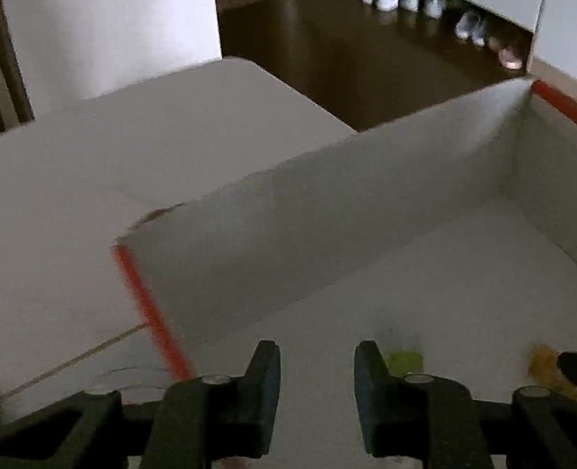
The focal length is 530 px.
1. how about the tube at [405, 360], is it farther than 500 millimetres from the camera
(yes/no)
no
2. Let me know the depth of the packet at [543, 364].
276 millimetres
3. Give the depth of the spot at [224, 263] relative to the camera.
269 millimetres
4. For the spot at [177, 40] and the spot at [416, 338], whose distance to the camera is larger?
the spot at [177, 40]
5. What is the depth value of the spot at [497, 356]?
291 millimetres
6. Tell me how far into the scene the spot at [273, 28] sits, measured from the camera.
2235 millimetres
7. How far back from the lens is the spot at [16, 303]?
335 millimetres
8. How far back from the lens is the spot at [180, 65]?
1315 millimetres
